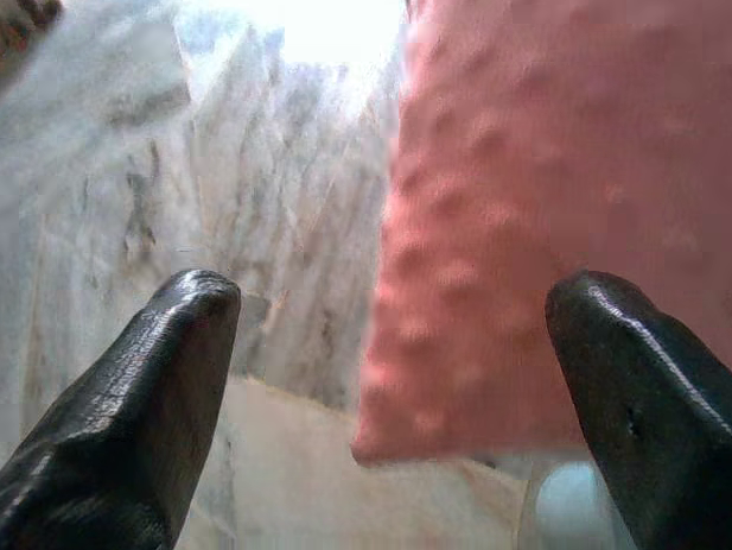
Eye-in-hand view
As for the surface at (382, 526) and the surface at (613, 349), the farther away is the surface at (382, 526).
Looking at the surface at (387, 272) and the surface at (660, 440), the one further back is the surface at (387, 272).
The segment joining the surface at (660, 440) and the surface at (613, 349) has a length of 0.014 m.
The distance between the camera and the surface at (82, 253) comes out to 0.792 m.
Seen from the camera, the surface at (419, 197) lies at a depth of 0.134 m.
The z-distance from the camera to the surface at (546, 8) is 0.129 m.
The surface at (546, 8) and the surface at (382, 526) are 0.452 m apart.
